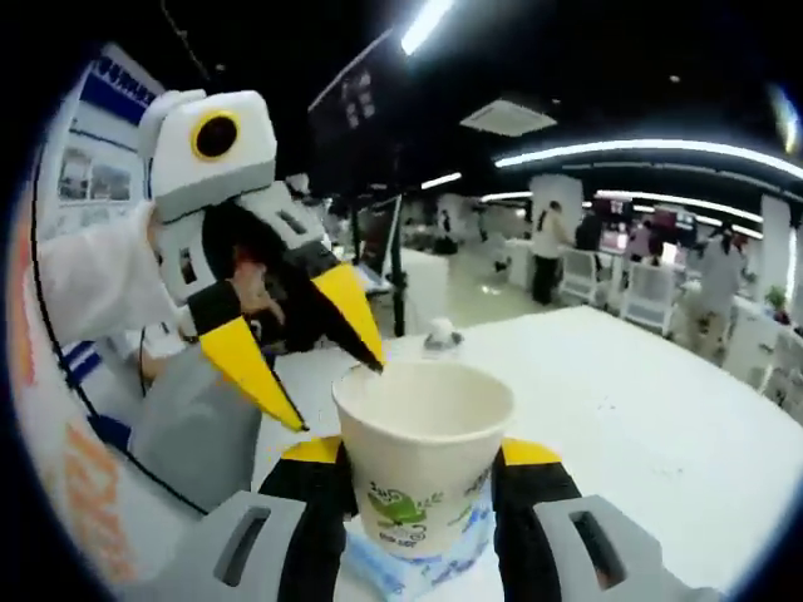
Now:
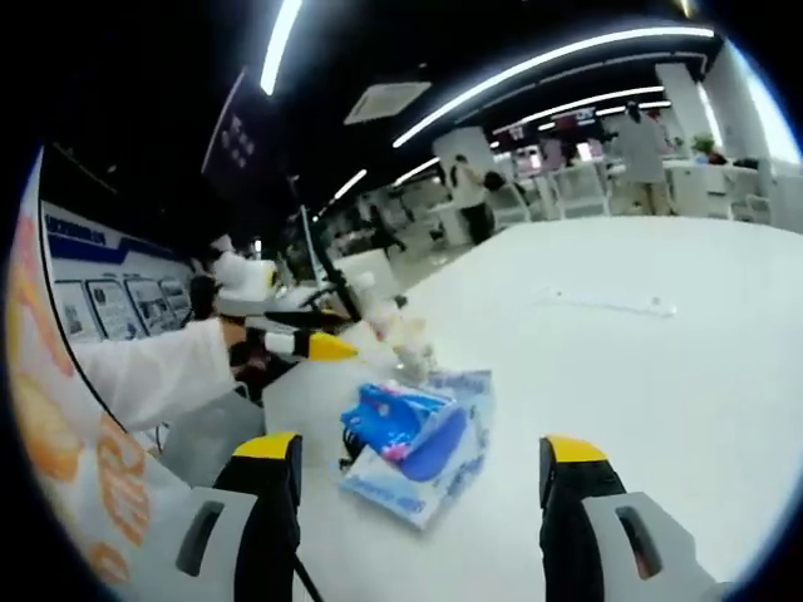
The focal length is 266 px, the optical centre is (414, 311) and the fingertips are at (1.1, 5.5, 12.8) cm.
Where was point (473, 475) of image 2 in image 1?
[459, 574]
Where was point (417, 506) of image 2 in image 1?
[397, 587]
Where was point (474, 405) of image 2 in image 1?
[489, 510]
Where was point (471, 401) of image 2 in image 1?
[487, 505]
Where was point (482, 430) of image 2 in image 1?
[484, 540]
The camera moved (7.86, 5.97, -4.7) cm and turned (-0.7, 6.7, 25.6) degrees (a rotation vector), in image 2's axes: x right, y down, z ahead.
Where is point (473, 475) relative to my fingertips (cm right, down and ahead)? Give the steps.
In image 1: (459, 574)
Lens distortion: too large to triangulate
Depth ≈ 23.3 cm
Right of the camera ≈ 6.1 cm
Down from the camera ≈ 17.1 cm
From the fingertips = (right, down, depth) - fingertips = (6.1, 17.1, 23.3) - (1.1, 5.5, 12.8) = (5.0, 11.6, 10.5) cm
Is that point where the fingertips would close? no
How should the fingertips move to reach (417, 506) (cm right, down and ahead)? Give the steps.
In image 1: (397, 587)
Lens distortion: too large to triangulate
Depth ≈ 19.7 cm
Right of the camera ≈ 0.2 cm
Down from the camera ≈ 17.9 cm
From the fingertips = (right, down, depth) - fingertips = (0.2, 17.9, 19.7) - (1.1, 5.5, 12.8) = (-0.9, 12.4, 6.9) cm
Is that point where the fingertips would close? no
